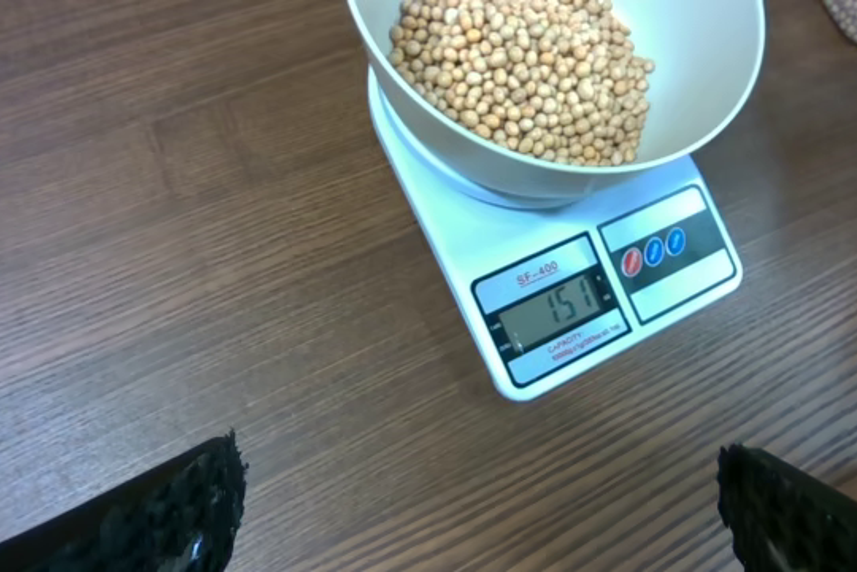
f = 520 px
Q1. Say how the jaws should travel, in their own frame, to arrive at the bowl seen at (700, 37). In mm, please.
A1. 95 millimetres to the right, 72 millimetres up and 190 millimetres forward.

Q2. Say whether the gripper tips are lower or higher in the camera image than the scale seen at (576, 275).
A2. Lower.

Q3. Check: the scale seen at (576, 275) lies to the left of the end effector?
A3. No.

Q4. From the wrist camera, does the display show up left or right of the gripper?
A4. Right.

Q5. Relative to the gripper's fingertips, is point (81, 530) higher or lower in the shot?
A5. Lower.

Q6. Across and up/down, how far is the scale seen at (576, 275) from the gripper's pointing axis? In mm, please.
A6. 41 millimetres to the right and 34 millimetres down.

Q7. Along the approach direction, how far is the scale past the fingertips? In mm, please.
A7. ~160 millimetres.

